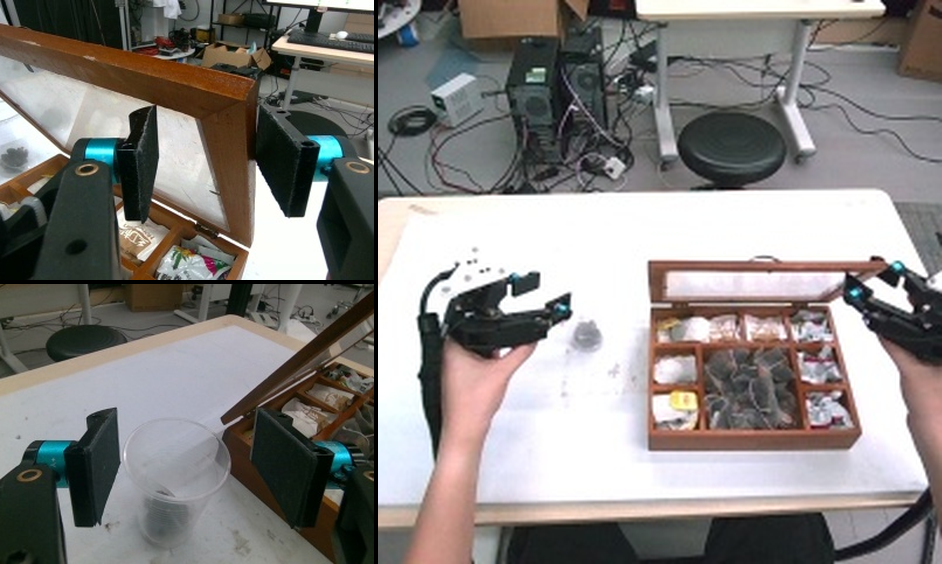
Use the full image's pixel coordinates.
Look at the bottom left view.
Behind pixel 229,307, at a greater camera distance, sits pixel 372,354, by 0.86 meters.
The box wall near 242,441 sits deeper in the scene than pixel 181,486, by 0.05 meters.
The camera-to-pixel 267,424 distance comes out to 0.10 meters.
